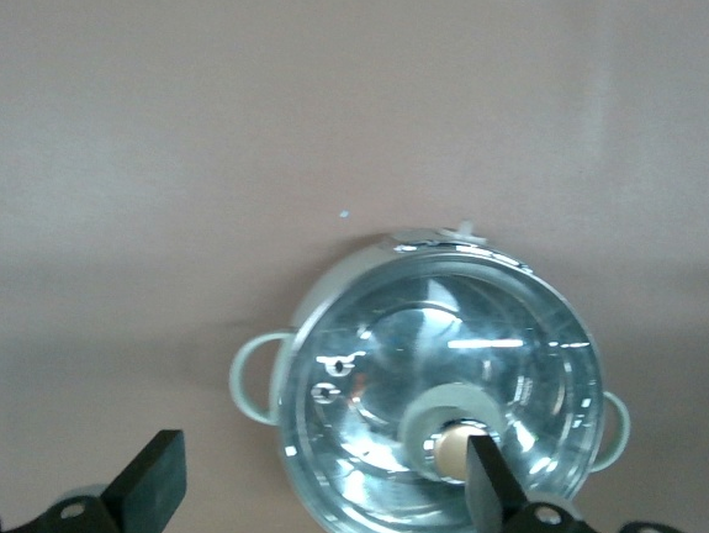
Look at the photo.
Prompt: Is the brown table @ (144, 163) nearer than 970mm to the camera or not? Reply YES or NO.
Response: YES.

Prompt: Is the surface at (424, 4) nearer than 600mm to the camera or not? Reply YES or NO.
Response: YES.

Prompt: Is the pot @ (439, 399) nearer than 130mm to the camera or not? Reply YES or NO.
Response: NO.

